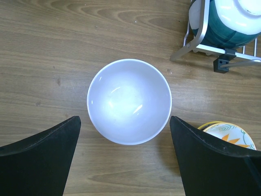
Measured from the camera, the white bowl at pixel <128, 101> is 261 mm away.
The span of the white bowl at pixel <128, 101> from edge to edge is 114 mm.
